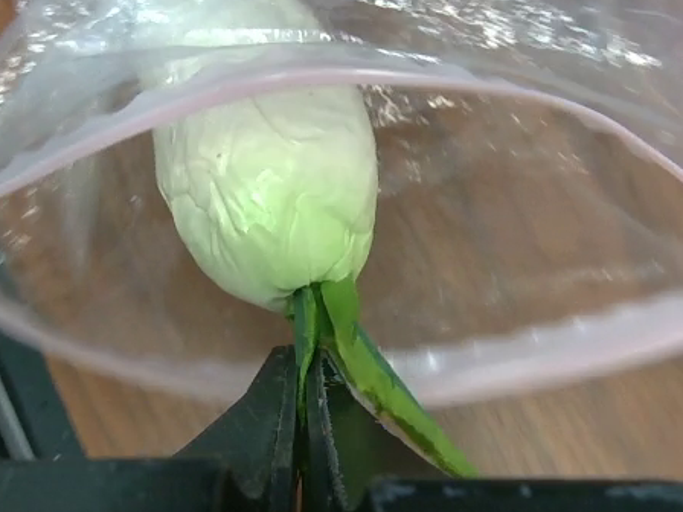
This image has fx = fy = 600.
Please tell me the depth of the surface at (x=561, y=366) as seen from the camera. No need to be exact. ~20 cm
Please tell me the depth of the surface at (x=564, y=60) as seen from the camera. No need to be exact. ~21 cm
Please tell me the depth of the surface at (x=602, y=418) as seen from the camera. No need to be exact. ~19 cm
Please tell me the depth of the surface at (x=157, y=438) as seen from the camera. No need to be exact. ~20 cm
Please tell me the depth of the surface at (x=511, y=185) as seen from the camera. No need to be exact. ~21 cm
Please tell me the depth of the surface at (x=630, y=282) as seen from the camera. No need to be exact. ~20 cm
